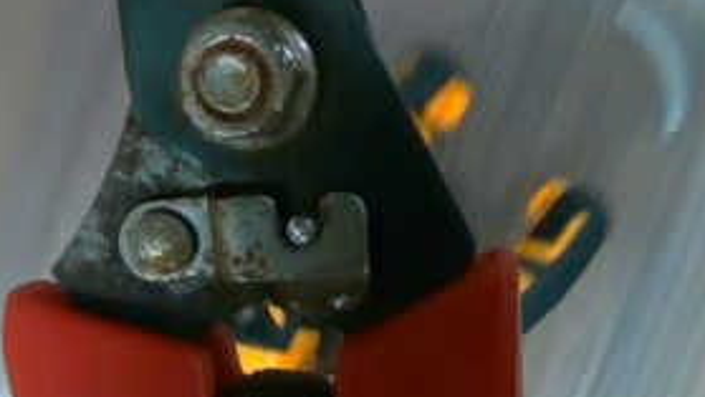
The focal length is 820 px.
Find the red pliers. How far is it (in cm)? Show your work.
Position in the image: (271, 201)
Endpoints: (11, 380), (469, 230)
Size in the image = sqrt((469 - 11)**2 + (380 - 230)**2) = 482 px
Real size ~ 4.6 cm
Depth = focal length * real size / size in the image = 820 * 4.6 / 482 = 7.8 cm
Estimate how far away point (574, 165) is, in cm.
23.2
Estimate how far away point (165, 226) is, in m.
0.076
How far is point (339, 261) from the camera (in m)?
0.076
